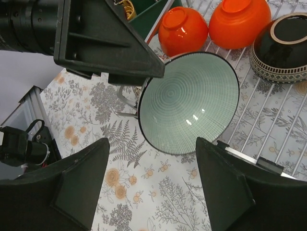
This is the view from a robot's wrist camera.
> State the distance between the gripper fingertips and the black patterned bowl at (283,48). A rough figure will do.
25 centimeters.
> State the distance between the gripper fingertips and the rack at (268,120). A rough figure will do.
27 centimeters.
